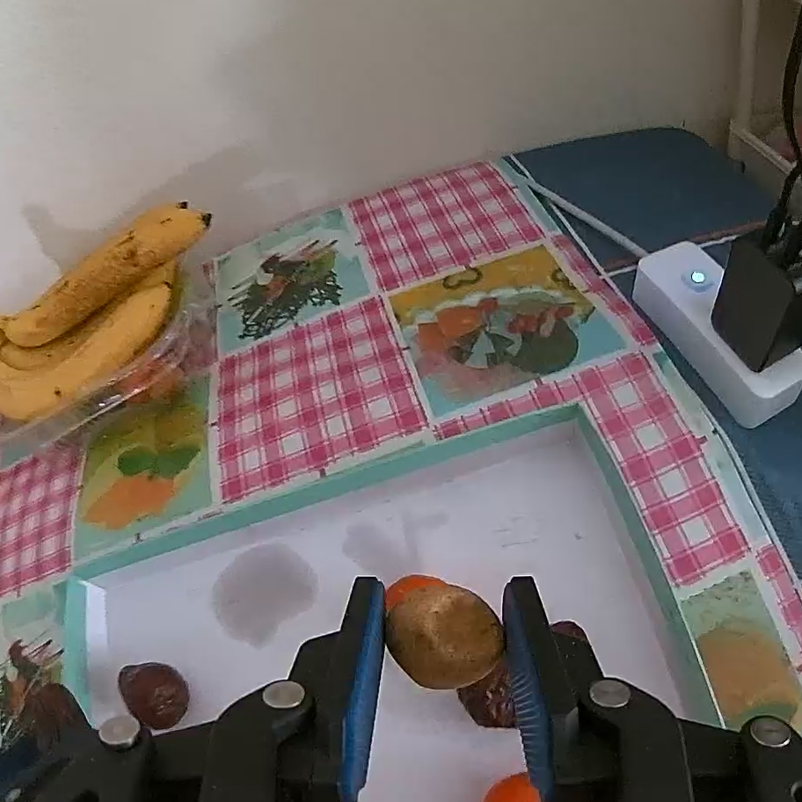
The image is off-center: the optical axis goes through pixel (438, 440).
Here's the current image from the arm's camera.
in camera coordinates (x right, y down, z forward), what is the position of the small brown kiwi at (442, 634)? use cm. [0.1, 3.7, 10.7]
